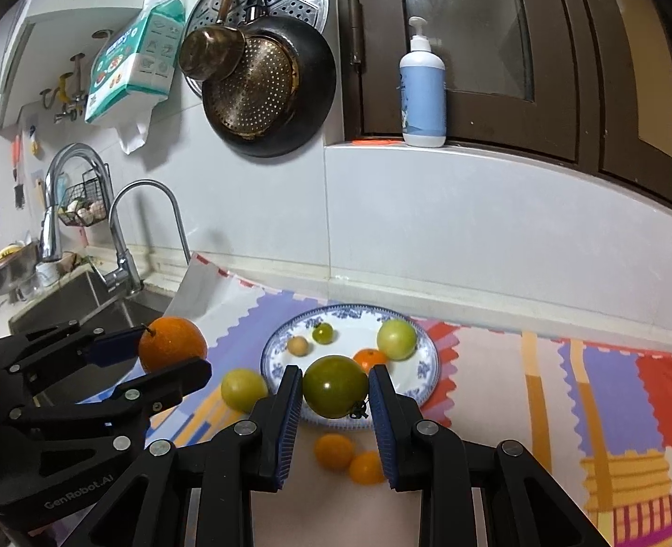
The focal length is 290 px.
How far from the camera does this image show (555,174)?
267mm

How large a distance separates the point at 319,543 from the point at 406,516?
0.247ft

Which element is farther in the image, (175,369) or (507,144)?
(507,144)

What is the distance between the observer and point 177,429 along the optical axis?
9.85 inches

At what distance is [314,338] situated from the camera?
37.4 centimetres

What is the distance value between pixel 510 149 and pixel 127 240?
3.014ft

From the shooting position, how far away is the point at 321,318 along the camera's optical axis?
0.418 meters

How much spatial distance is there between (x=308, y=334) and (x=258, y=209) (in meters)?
0.220

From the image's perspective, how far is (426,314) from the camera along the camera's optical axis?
0.407m

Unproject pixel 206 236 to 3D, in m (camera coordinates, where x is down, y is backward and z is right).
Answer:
(-0.076, -0.534, -0.256)

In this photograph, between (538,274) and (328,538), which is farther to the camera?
(538,274)

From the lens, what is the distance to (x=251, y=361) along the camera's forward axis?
1.163 feet

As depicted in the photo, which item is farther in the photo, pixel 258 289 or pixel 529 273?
pixel 258 289

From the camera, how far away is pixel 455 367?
326mm

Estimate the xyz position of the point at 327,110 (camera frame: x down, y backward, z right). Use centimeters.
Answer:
(-21.6, -33.9, -1.1)

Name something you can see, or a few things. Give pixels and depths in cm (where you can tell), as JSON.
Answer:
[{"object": "dark green tomato", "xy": [335, 386], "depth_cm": 10.7}, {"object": "small orange fruit", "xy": [369, 358]}, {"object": "blue-rimmed plate", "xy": [428, 348], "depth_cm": 34.5}, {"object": "pale green tomato", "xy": [397, 339], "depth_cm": 32.6}]

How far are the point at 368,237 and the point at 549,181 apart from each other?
26.5cm

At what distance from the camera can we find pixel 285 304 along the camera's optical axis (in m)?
0.464
